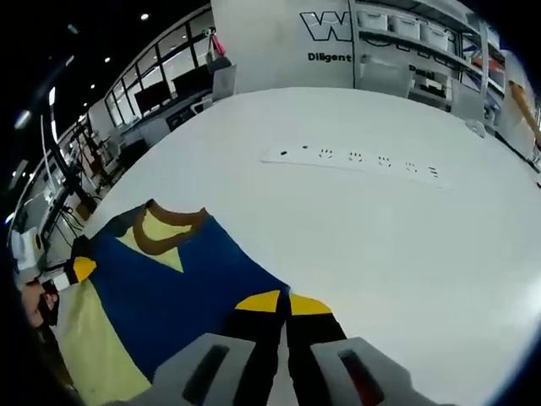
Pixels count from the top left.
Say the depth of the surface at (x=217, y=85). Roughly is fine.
roughly 60 in

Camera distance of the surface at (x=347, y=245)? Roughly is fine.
roughly 6 in

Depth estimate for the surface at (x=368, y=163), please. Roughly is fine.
roughly 8 in

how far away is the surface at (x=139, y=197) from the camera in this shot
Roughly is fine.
roughly 10 in

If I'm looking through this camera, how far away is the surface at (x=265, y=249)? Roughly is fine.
roughly 6 in

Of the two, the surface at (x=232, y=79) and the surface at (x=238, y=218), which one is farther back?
the surface at (x=232, y=79)

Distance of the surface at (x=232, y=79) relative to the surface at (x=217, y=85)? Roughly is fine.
roughly 10 in

